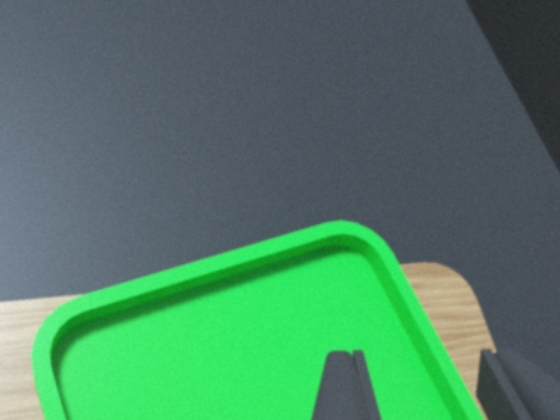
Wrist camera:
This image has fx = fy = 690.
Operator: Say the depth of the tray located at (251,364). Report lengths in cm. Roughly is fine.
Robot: 25 centimeters
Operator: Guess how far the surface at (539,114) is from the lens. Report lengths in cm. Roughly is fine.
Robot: 146 centimeters
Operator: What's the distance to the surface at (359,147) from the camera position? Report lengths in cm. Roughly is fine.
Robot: 31 centimeters
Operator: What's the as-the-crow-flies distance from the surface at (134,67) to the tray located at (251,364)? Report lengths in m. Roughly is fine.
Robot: 0.14 meters
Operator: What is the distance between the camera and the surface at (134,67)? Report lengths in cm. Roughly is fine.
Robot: 30 centimeters
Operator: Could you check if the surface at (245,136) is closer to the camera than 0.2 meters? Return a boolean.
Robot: false
